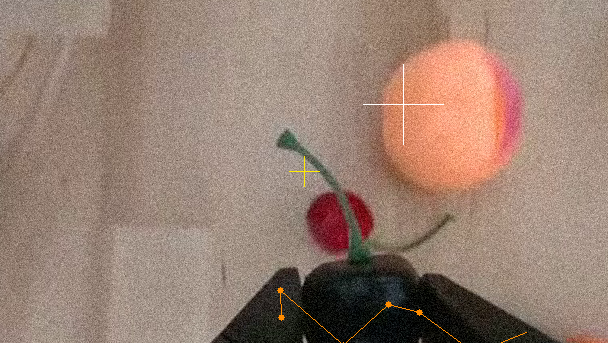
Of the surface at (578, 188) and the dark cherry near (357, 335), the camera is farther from the surface at (578, 188).
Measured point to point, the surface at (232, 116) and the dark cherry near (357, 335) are fourteen centimetres apart.
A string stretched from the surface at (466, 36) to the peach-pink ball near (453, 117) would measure six centimetres.
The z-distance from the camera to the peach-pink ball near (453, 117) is eighteen centimetres.
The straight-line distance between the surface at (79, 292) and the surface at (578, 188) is twenty-one centimetres.
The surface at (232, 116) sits twenty-two centimetres from the camera.
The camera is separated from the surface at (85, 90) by twenty-two centimetres.
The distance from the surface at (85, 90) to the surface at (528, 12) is nineteen centimetres.
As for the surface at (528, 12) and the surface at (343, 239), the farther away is the surface at (528, 12).
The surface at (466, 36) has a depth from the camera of twenty-three centimetres.
